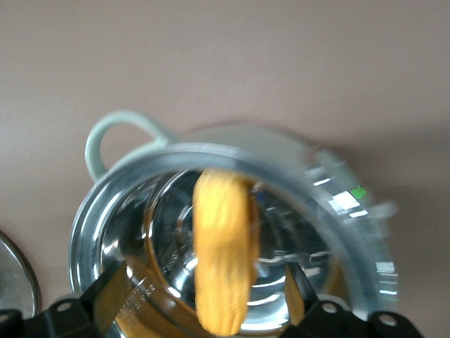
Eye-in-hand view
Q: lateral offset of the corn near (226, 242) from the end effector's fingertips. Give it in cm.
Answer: 1.1 centimeters right
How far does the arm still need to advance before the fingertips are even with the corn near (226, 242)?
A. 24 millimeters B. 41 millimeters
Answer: B
